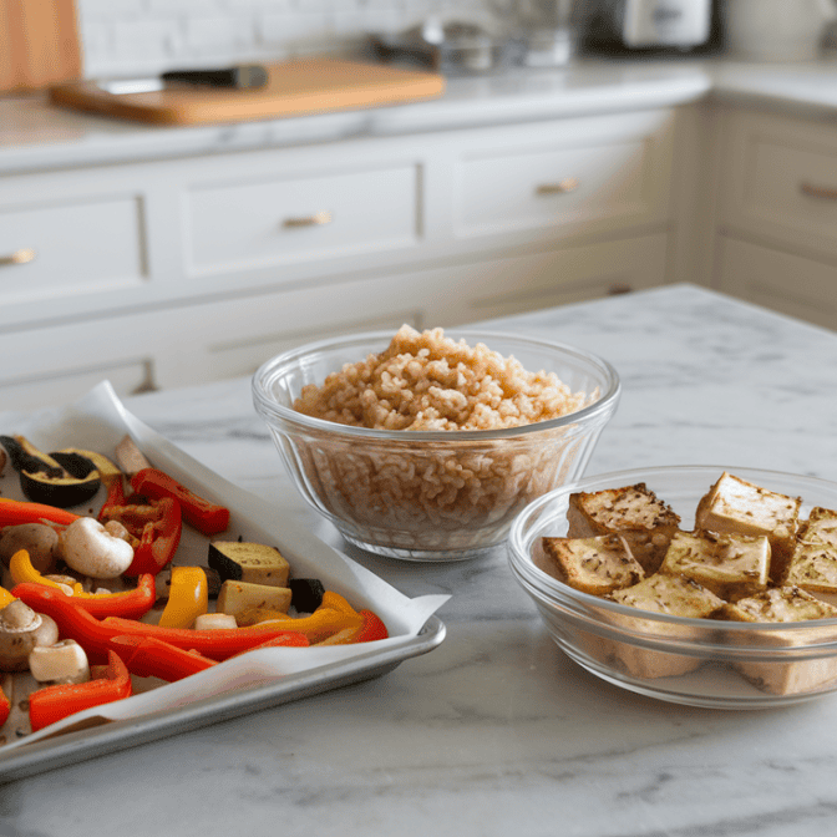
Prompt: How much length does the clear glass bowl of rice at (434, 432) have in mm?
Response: Maybe 168 mm.

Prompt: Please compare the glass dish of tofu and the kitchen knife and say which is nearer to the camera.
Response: Going with the glass dish of tofu.

